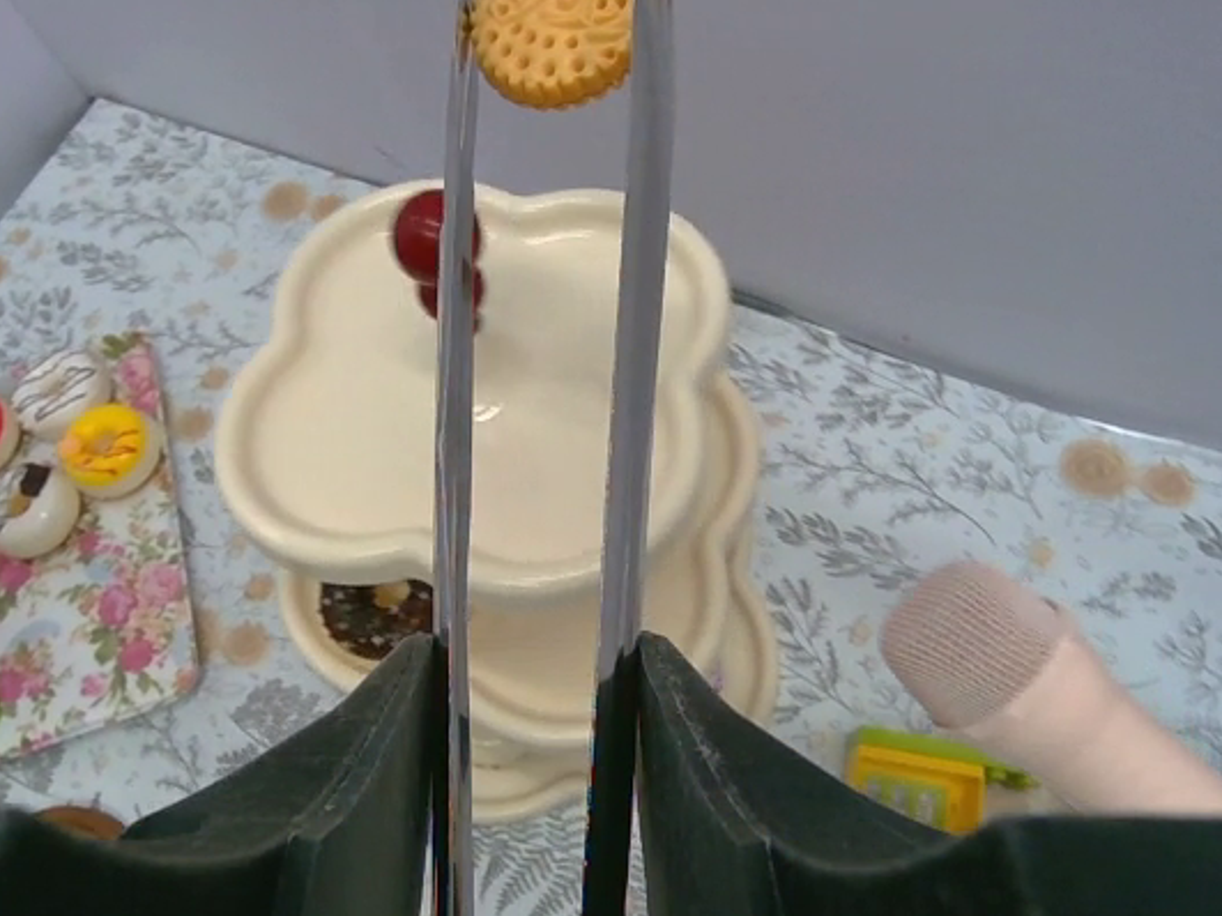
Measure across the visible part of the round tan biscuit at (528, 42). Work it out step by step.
Physical span ~ 3.6 cm
Edge pixels: (472, 42), (631, 42)
Span in pixels = 631 - 472 = 159 px
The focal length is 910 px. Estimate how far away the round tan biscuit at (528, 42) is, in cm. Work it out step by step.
Depth = focal length * physical span / span in pixels = 910 * 3.6 / 159 = 20.6 cm
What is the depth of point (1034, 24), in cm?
36.0
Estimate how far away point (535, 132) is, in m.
0.566
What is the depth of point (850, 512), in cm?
55.7
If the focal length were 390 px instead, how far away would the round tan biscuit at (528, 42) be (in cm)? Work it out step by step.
Depth = focal length * physical span / span in pixels = 390 * 3.6 / 159 = 8.8 cm
